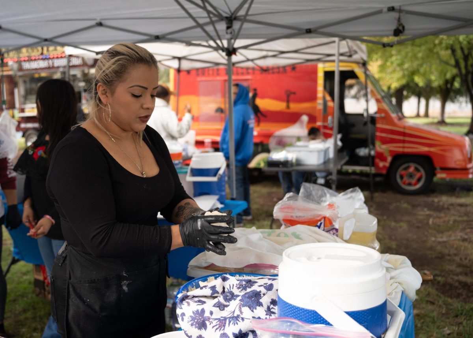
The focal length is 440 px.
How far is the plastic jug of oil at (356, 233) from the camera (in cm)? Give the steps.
Edges: (338, 230), (377, 230)
Actual span ≈ 21.4 cm
Apparent span = 377 − 338 = 39 px
Depth = focal length × actual span / apparent span = 440 × 21.4 / 39 = 241.4 cm
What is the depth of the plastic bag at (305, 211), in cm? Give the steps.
Edges: (275, 204), (336, 221)
Actual span ≈ 36.4 cm
Apparent span = √((336 − 275)² + (221 − 204)²) = 63 px
Depth = focal length × actual span / apparent span = 440 × 36.4 / 63 = 254.2 cm
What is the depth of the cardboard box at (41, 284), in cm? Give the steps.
Edges: (40, 265), (42, 297)
Actual span ≈ 31.1 cm
Apparent span = √((42 − 40)² + (297 − 265)²) = 32 px
Depth = focal length × actual span / apparent span = 440 × 31.1 / 32 = 427.6 cm
